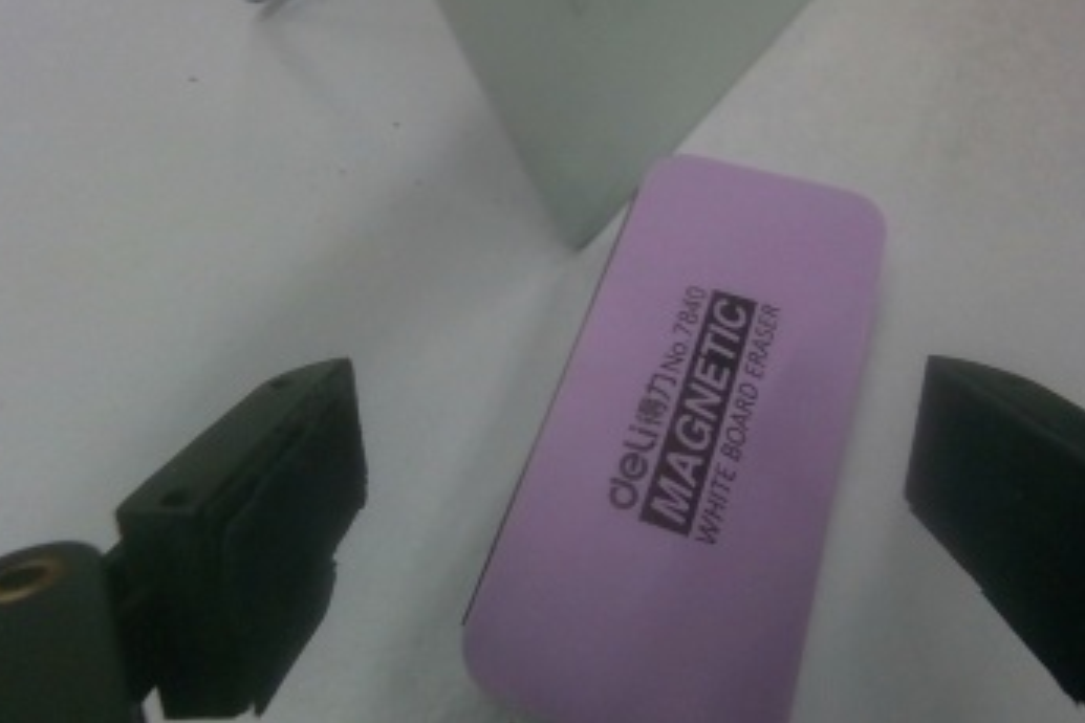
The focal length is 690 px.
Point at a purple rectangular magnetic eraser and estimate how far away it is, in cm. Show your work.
Location: (639, 611)
Endpoints: (545, 423), (831, 485)
Apparent size = √((831 - 545)² + (485 - 423)²) = 293 px
True size ≈ 5.0 cm
Depth = focal length × true size / apparent size = 690 × 5.0 / 293 = 11.8 cm
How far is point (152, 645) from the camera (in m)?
0.06
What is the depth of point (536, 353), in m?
0.16
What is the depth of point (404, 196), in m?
0.18
